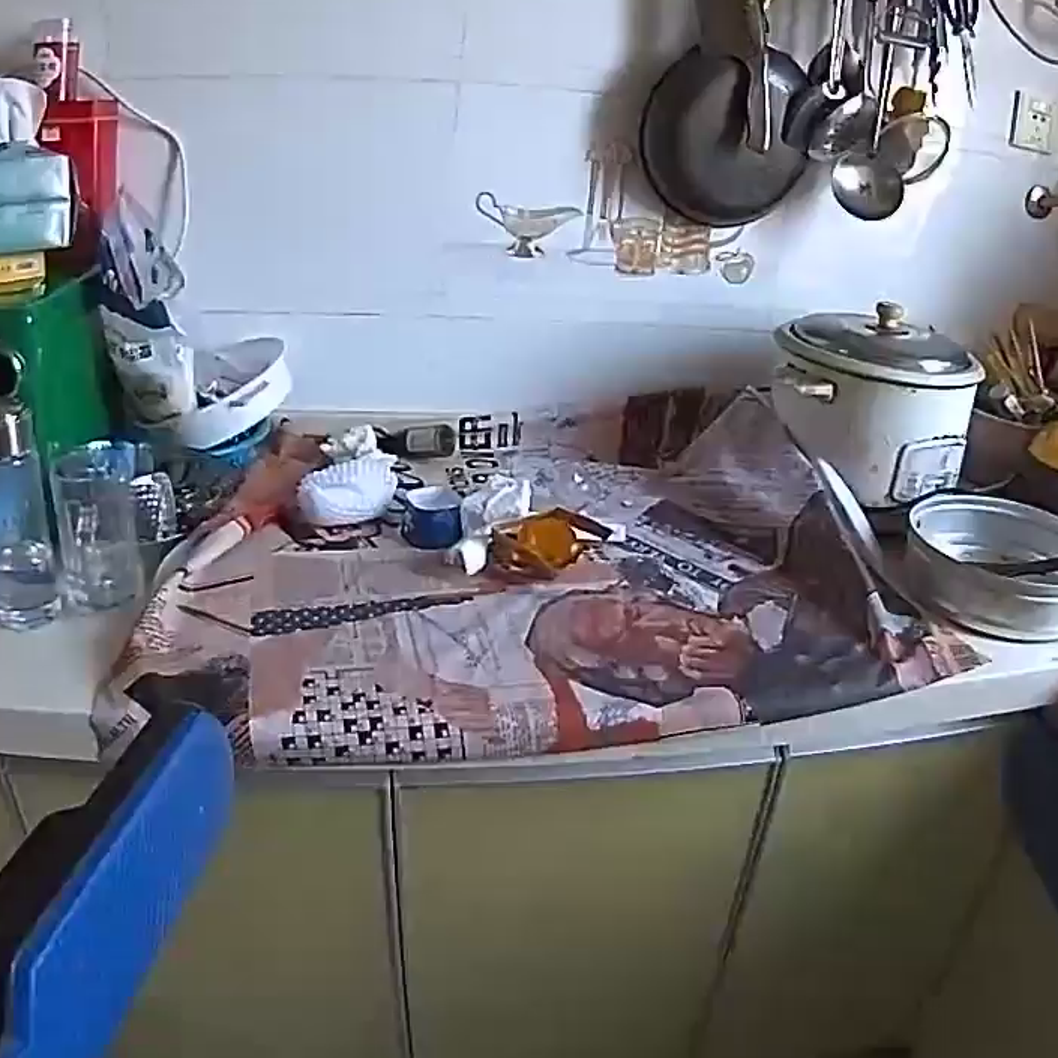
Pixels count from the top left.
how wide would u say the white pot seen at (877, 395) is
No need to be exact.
22 cm
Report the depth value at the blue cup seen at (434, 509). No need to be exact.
88 cm
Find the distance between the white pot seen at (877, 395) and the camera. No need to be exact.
94 cm
